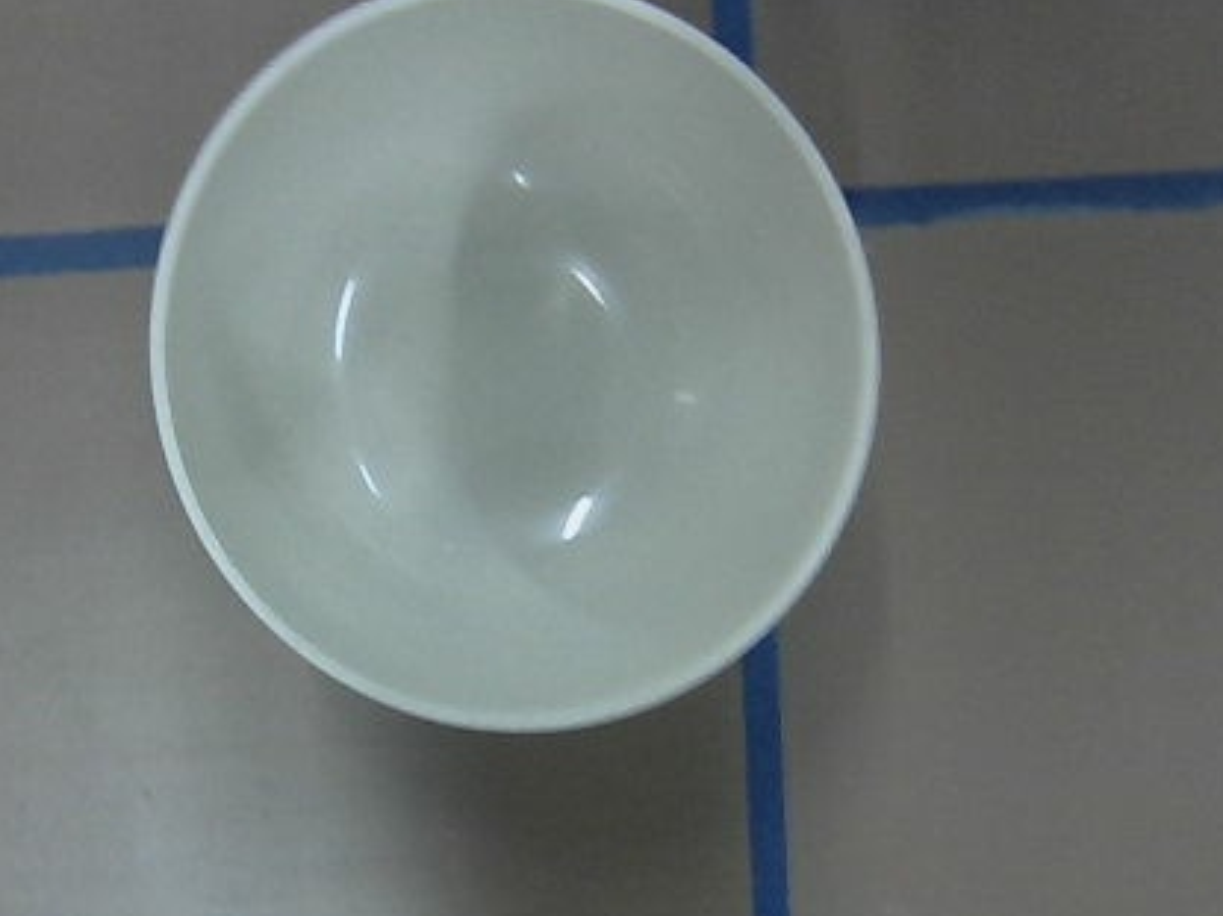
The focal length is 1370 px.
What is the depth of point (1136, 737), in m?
0.373
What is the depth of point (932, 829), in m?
0.374
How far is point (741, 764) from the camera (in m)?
0.370
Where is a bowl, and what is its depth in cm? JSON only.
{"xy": [517, 334], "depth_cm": 35.3}
